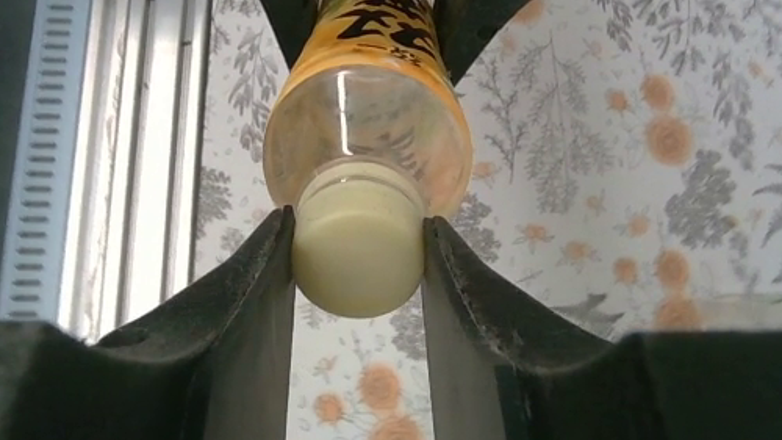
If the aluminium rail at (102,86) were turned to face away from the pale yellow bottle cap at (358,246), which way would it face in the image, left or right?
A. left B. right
A.
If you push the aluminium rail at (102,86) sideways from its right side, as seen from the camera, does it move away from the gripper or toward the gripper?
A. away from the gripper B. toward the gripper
A.
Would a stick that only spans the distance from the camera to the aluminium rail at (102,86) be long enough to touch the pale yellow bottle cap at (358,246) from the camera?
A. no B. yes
B.
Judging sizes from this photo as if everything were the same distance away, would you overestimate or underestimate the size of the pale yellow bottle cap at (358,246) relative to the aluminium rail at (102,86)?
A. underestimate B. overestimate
B.
